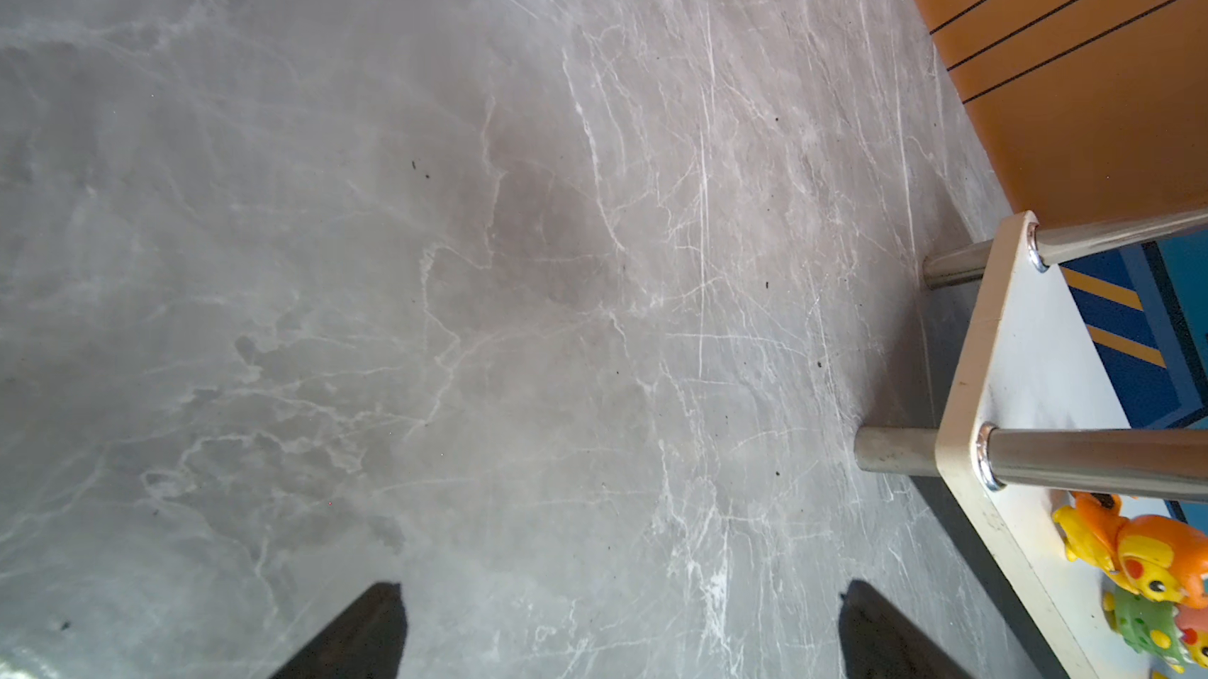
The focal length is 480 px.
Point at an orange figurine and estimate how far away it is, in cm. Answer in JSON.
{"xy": [1152, 553], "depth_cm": 22.5}
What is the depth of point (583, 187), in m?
0.204
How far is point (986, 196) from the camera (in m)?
0.447
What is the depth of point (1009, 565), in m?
0.251
